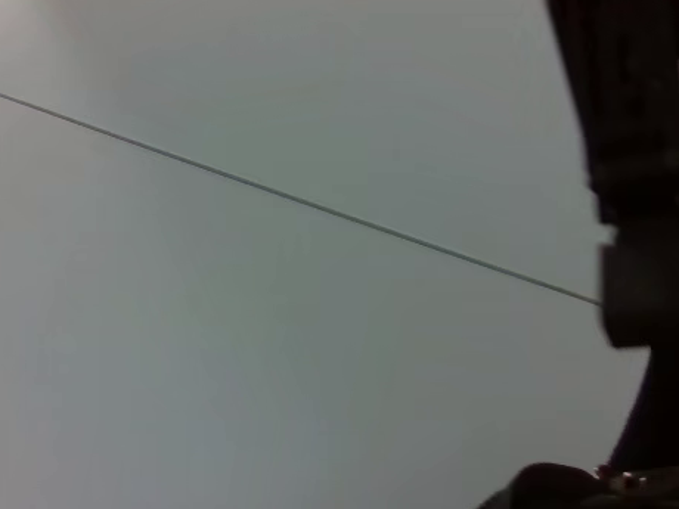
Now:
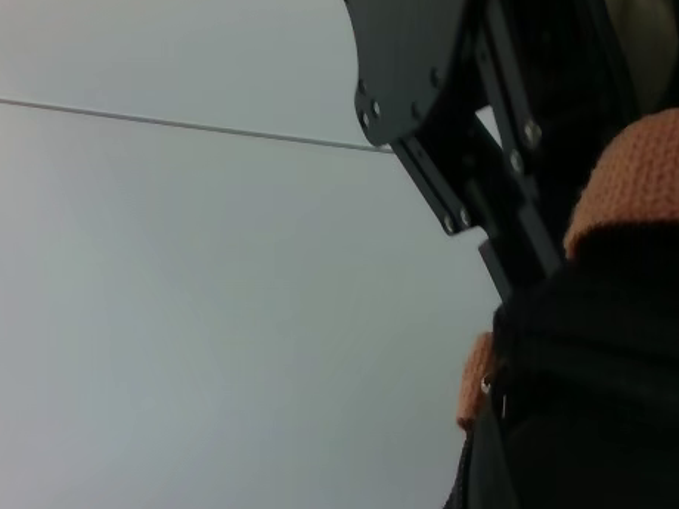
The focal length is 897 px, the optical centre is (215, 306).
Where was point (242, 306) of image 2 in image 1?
[308, 382]
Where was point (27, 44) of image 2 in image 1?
[147, 84]
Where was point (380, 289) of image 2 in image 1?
[451, 397]
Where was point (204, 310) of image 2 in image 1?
[268, 378]
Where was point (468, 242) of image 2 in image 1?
[551, 370]
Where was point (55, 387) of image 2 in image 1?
[104, 422]
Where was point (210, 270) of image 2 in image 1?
[282, 340]
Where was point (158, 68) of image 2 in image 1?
[270, 132]
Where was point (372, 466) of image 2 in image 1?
out of view
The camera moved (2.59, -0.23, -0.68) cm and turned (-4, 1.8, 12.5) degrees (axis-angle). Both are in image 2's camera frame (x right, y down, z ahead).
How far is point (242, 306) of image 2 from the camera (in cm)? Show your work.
Match in image 1: (308, 382)
Lens distortion: small
With the camera's turn undone = (308, 382) rotated by (4, -1.8, -12.5) degrees = (287, 301)
Shift in x = 287 - 242 = 45 px
Pixels from centre = 287 - 215 = 72 px
Depth = (focal length * move right - pixels from centre * move ahead) / shift = (897 * 2.59 - 72 * (-0.68)) / 45 = (2323.23 - (-48.96)) / 45 = 2372.19 / 45 = 52.7 cm
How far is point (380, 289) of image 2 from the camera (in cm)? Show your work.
Match in image 1: (451, 397)
Lens distortion: small
With the camera's turn undone = (451, 397) rotated by (4, -1.8, -12.5) degrees = (428, 285)
Shift in x = 428 - 380 = 48 px
Pixels from centre = 428 - 215 = 213 px
Depth = (focal length * move right - pixels from centre * move ahead) / shift = (897 * 2.59 - 213 * (-0.68)) / 48 = (2323.23 - (-144.84)) / 48 = 2468.07 / 48 = 51.4 cm
